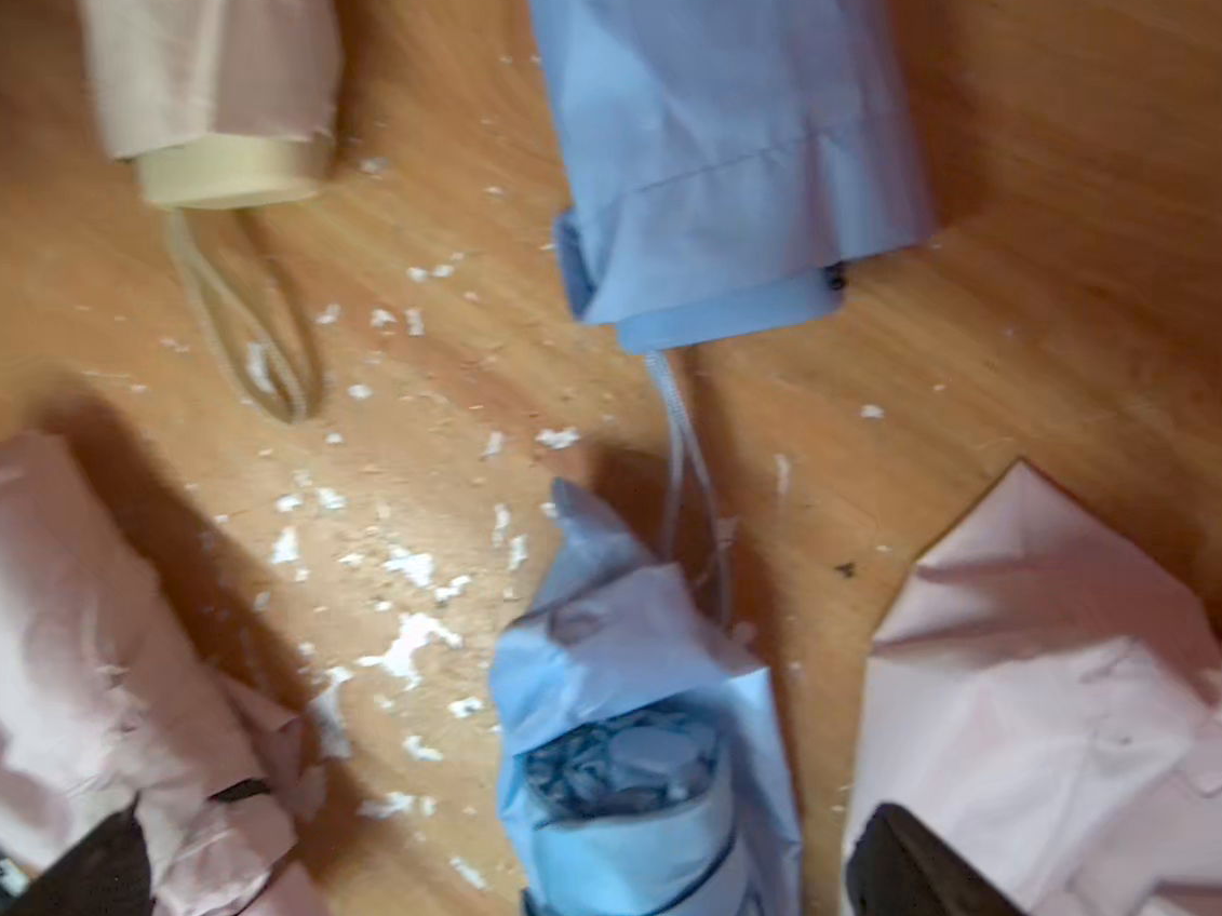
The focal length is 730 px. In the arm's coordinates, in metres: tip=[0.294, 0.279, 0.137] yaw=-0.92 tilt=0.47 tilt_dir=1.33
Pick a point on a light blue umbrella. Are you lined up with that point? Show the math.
Light blue umbrella: pixel (638, 879)
Spot straight below the gripper: (593, 674)
Error right in the image ≈ 0.010 m
Error up in the image ≈ -0.046 m
Image right, in the arm's axes = (cos(yaw), sin(yaw)) = (cos(-0.92), sin(-0.92)) = (0.606, -0.796)
Image up, in the arm's axes = (-sin(yaw), cos(yaw)) = (0.796, 0.606)
Move = error right * image right + error up * image up = 0.010 * (0.606, -0.796) + (-0.046) * (0.796, 0.606) = (-0.031, -0.036) m
New position = tip + move = (0.294, 0.279) + (-0.031, -0.036) = (0.263, 0.243) m
Distance to move = sqrt((-0.031)^2 + (-0.036)^2) = 0.048 m
Lined up (within 0.02 m)? 0.048 >= 0.02, so no
